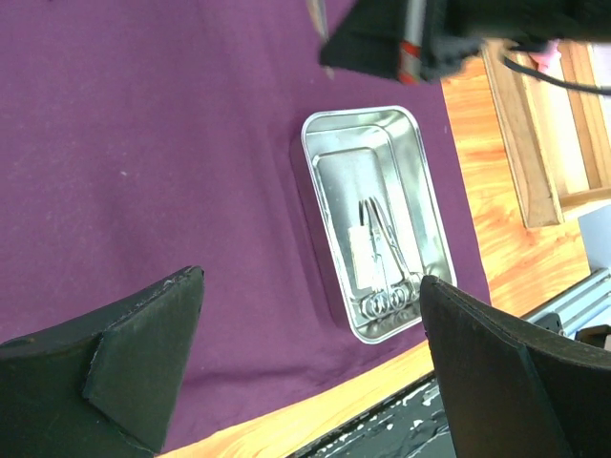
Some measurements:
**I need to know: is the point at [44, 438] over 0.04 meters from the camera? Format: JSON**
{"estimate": true}

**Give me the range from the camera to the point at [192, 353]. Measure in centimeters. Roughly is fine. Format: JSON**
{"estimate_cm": 33}

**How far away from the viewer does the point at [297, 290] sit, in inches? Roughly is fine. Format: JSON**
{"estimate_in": 15}

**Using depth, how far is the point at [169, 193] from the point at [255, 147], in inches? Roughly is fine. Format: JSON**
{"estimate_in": 4}

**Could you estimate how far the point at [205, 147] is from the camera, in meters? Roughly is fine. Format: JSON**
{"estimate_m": 0.36}

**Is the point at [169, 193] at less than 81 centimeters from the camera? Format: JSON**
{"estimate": true}

